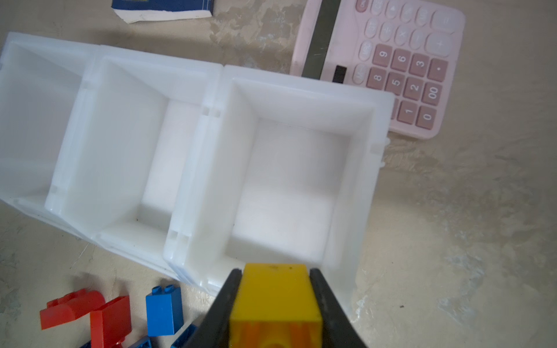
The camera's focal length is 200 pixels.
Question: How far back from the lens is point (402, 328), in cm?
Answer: It's roughly 17.9cm from the lens.

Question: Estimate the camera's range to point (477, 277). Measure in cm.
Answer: Close to 17.2cm.

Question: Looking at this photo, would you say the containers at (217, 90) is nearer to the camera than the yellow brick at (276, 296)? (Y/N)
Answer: N

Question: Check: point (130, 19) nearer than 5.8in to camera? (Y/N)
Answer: N

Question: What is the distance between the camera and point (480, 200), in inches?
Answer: The depth is 6.9in.

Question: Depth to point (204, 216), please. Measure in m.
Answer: Around 0.150m.

